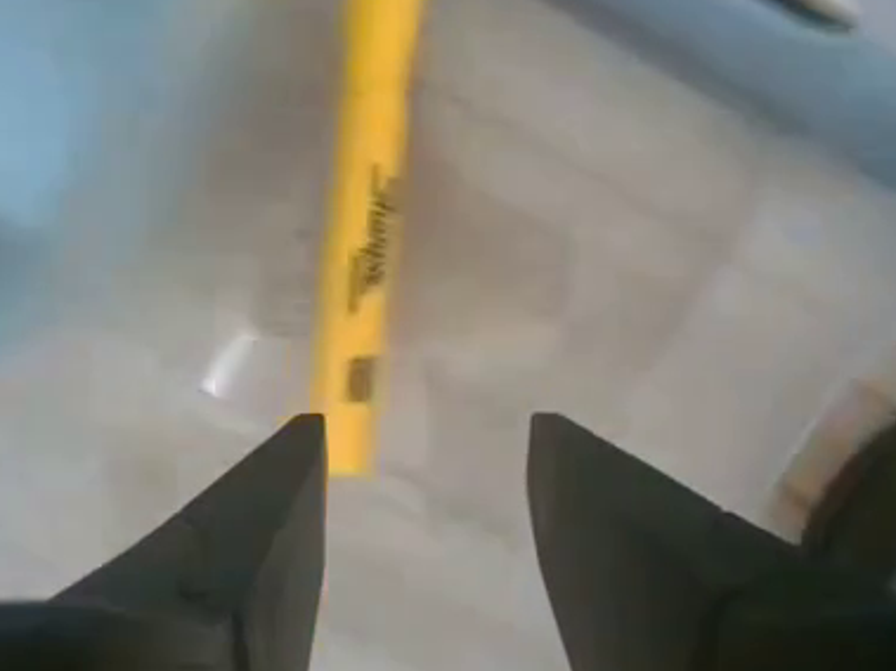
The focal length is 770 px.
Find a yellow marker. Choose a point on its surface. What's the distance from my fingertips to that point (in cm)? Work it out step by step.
Where the fingertips would meet: at (434, 447), depth ≈ 10.9 cm
Yellow marker: at (384, 5), depth ≈ 16.6 cm
Forward = object depth - fingertip depth = 16.6 - 10.9 = 5.7 cm
Right of the fingertips ≈ -0.5 cm
Down from the fingertips ≈ -8.6 cm
Total distance = √(forward² + right² + down²) = √(5.7² + (-0.5)² + (-8.6)²) = 10.3 cm
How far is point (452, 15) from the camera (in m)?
0.188
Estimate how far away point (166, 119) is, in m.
0.199
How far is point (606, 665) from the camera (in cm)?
8.0
